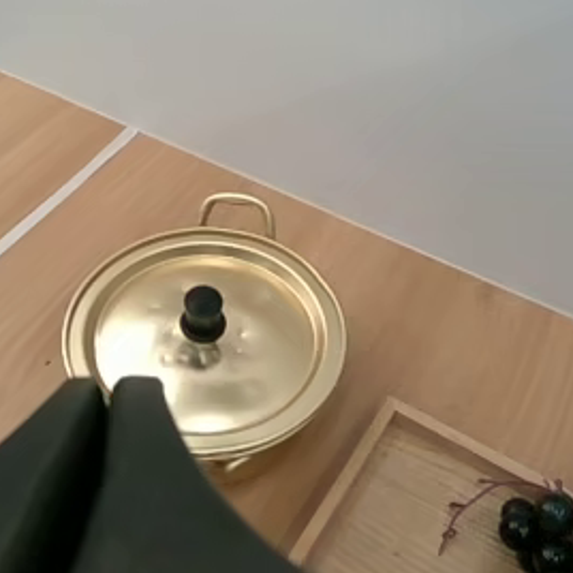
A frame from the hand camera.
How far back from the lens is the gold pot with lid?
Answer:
From where the picture was taken, the gold pot with lid is about 49.4cm away.
